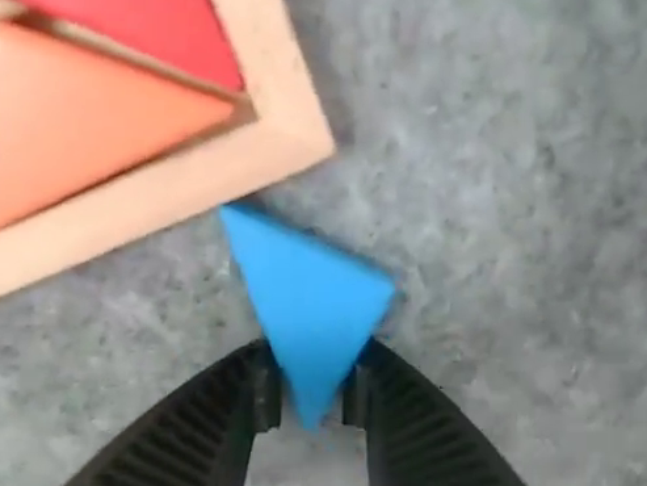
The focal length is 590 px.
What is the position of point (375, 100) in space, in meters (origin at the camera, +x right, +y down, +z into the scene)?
(0.009, -0.024, 0.102)

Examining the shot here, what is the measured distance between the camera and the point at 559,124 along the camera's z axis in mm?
106

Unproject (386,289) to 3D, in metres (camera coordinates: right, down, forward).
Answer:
(0.011, 0.008, 0.104)

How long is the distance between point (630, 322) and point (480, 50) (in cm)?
6.4

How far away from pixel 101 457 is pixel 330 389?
0.04m

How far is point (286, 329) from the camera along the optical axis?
0.11 meters

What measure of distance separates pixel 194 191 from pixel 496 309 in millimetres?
63

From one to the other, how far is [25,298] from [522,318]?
0.315 feet

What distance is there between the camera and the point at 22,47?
8.7cm

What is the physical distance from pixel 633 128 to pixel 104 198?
0.09 m

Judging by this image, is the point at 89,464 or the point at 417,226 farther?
the point at 417,226

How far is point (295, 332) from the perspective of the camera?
10.7cm

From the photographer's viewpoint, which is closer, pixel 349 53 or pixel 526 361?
pixel 349 53

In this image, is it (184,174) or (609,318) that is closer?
(184,174)

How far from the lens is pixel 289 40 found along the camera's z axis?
90mm

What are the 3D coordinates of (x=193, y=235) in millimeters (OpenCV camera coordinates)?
(-24, -1, 108)

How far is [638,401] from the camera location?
0.421ft

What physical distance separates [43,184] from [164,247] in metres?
0.02

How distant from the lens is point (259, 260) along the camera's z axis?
10.2cm

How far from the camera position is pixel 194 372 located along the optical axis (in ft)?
0.38

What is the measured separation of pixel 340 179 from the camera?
10.6 cm
